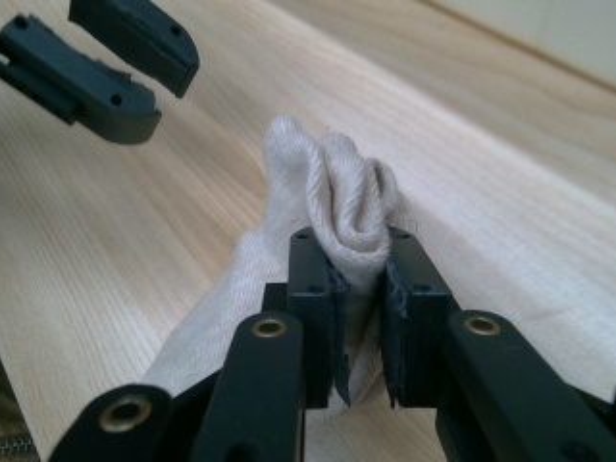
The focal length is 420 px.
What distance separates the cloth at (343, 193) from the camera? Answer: about 9.1 cm
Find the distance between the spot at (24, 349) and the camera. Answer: about 16.5 cm
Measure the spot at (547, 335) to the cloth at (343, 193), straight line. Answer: about 8.3 cm
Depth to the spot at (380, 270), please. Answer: about 8.8 cm
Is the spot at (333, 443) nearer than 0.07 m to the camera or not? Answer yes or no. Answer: no
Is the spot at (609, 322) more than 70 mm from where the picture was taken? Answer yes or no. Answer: yes
